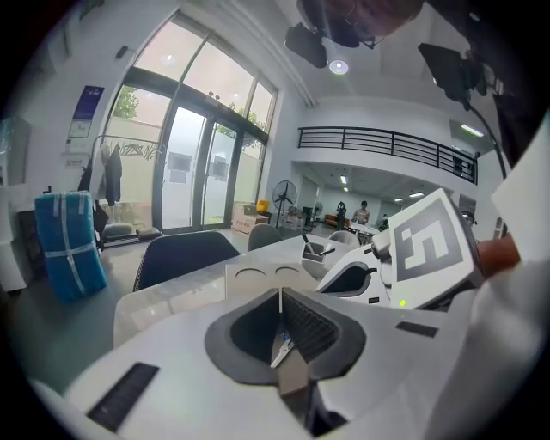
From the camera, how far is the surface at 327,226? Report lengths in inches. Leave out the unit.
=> 235.9
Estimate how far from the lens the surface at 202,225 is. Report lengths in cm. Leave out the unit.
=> 250.9
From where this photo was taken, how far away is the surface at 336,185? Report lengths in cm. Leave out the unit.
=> 584.2
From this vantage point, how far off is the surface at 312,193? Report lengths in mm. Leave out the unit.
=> 6130
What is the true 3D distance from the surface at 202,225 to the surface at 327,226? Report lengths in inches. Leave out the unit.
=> 211.1
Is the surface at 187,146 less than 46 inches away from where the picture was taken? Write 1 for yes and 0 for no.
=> 0
